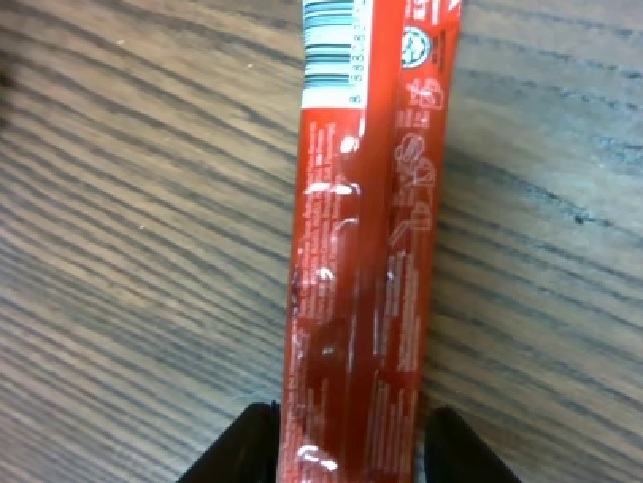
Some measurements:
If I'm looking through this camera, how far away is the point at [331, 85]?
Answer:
around 10.1 cm
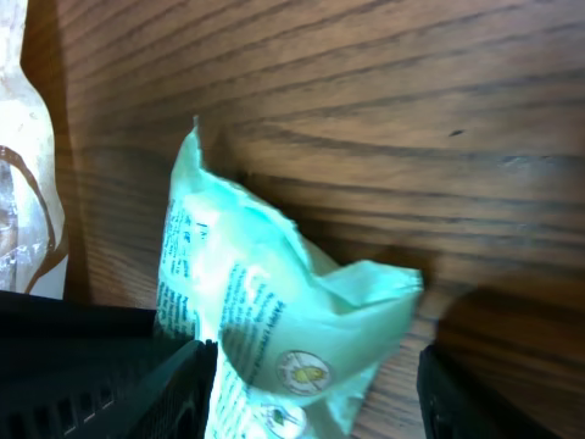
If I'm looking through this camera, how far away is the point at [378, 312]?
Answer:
around 8.7 cm
